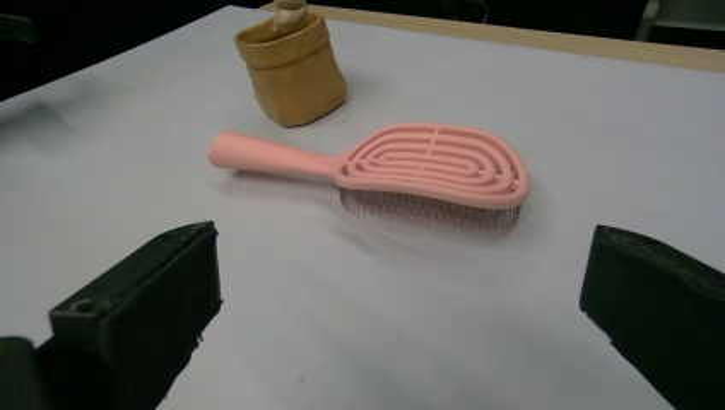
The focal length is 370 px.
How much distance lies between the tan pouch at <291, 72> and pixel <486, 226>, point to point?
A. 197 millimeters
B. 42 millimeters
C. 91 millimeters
A
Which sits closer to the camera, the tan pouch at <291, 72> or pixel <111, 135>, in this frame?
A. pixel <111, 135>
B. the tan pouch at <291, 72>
B
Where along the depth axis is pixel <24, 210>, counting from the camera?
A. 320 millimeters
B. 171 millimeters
A
